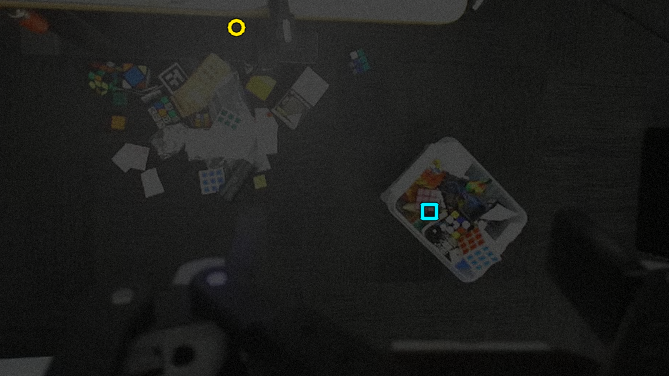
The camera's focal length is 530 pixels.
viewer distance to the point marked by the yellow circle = 130 cm
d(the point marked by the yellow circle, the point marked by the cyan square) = 68 cm
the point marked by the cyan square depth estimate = 141 cm
